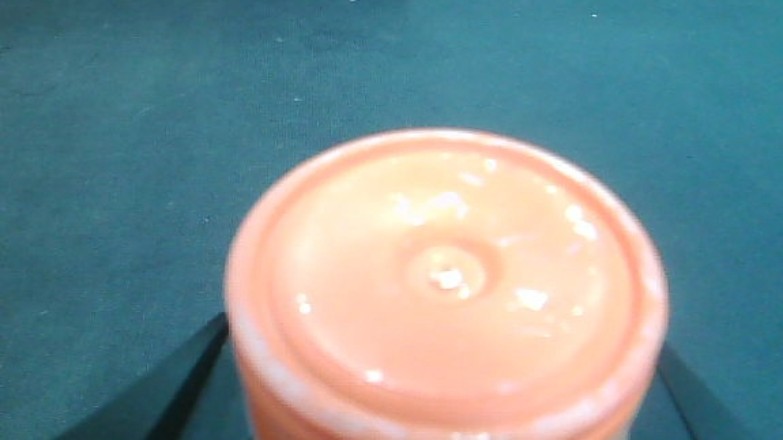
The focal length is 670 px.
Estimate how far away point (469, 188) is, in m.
0.095
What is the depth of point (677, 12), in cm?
87.8
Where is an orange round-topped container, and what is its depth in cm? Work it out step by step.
Position in the image: (445, 297)
Edges: (230, 324), (665, 324)
Span in pixels = 665 - 230 = 435 px
Real span ≈ 5.1 cm
Distance = focal length * real span / span in pixels = 670 * 5.1 / 435 = 7.9 cm
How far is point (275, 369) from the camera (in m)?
0.074
